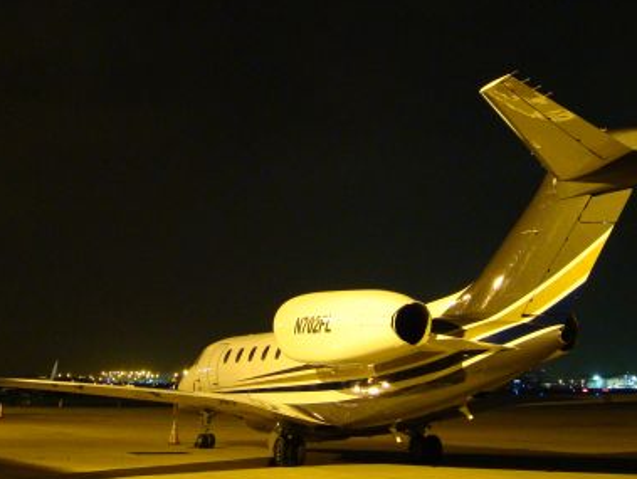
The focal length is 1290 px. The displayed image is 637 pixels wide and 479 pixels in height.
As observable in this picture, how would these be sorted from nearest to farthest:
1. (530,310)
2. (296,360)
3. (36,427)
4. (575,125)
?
(575,125) < (530,310) < (296,360) < (36,427)

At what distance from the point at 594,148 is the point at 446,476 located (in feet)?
20.8

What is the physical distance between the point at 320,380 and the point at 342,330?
88.8 inches

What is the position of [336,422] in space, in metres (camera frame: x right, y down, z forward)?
(0.32, 3.18, 22.45)

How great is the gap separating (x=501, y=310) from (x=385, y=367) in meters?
2.38

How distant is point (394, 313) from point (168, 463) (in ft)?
21.1

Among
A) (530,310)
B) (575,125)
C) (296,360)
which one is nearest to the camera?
(575,125)

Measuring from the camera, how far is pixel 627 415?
52.1 metres

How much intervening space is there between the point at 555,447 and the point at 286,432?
8.79 meters

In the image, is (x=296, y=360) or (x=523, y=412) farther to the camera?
(x=523, y=412)

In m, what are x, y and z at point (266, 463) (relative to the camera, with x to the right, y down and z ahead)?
(-0.96, 4.12, 23.95)

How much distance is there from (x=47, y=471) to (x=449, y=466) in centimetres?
685

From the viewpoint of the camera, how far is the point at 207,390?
95.9 ft

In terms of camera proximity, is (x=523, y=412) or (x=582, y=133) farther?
(x=523, y=412)

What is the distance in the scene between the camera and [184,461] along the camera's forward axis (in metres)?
24.3

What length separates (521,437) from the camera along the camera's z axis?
3413 centimetres

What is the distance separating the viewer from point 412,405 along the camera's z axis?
2101cm

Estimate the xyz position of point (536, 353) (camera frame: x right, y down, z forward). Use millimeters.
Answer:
(3286, 1722, 19312)

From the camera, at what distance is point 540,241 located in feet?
63.6

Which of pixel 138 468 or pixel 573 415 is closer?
pixel 138 468

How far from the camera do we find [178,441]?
3252 cm

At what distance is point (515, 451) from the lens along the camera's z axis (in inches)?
1090

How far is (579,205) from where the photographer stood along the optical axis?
18837mm
